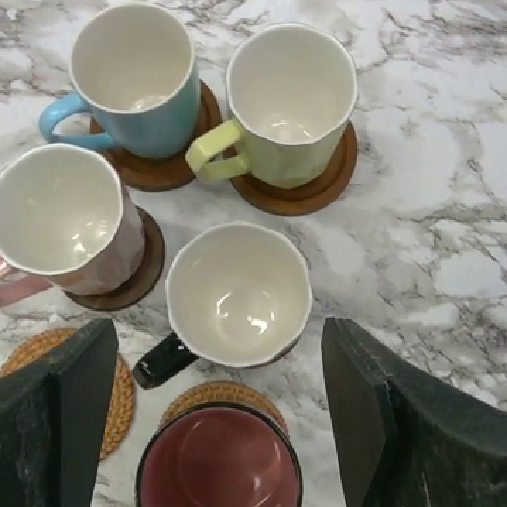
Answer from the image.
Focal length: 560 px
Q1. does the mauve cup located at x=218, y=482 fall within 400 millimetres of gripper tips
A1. yes

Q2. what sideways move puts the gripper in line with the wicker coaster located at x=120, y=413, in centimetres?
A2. It's 8.3 centimetres left.

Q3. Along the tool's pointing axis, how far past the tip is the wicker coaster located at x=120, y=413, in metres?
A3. About 0.094 metres.

